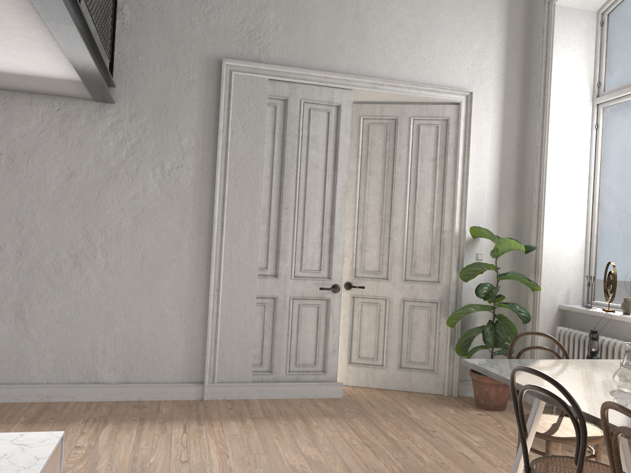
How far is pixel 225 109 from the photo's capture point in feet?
15.5

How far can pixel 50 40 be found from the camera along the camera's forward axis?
314cm

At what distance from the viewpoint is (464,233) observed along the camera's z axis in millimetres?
5231

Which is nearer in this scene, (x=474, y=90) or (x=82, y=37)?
(x=82, y=37)

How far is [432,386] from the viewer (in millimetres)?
5264

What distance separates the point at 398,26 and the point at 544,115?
160 cm

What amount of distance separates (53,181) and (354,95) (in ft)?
9.12

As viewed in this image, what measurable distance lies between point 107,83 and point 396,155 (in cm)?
268

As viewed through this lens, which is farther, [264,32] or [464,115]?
[464,115]

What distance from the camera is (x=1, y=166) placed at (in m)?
4.32

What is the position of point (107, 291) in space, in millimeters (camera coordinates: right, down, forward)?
(-1717, 416, 4510)

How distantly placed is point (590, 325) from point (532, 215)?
113cm

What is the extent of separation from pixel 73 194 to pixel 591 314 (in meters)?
4.46

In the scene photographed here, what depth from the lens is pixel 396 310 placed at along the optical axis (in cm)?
533

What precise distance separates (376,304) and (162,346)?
2059mm

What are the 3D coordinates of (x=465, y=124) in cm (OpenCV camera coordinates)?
(144, -113, 526)

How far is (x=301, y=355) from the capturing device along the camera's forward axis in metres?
4.94

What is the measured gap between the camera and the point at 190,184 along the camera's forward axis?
466 centimetres

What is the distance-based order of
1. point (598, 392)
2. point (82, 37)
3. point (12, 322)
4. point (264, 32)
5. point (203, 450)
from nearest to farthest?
1. point (598, 392)
2. point (82, 37)
3. point (203, 450)
4. point (12, 322)
5. point (264, 32)

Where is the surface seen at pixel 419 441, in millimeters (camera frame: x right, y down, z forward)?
(751, 1444, 3930)

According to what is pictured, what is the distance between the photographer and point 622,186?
4833 millimetres

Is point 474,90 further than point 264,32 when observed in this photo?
Yes

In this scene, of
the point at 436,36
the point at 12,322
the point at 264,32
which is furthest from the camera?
the point at 436,36
